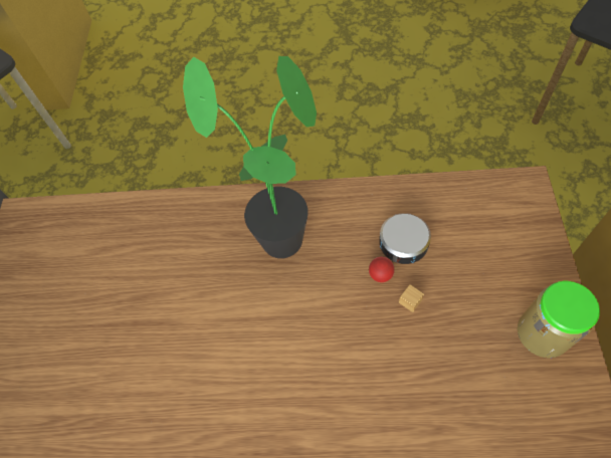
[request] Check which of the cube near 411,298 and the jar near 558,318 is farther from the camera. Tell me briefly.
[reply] The cube lies farther out.
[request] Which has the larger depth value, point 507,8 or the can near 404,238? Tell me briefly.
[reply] That's point 507,8.
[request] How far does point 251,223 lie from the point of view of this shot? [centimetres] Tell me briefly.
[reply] Maybe 86.3 centimetres.
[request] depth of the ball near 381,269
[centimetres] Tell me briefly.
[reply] About 86.6 centimetres.
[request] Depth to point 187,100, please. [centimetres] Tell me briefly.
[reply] Looks like 67.1 centimetres.
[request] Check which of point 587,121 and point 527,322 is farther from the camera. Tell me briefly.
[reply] Farther: point 587,121
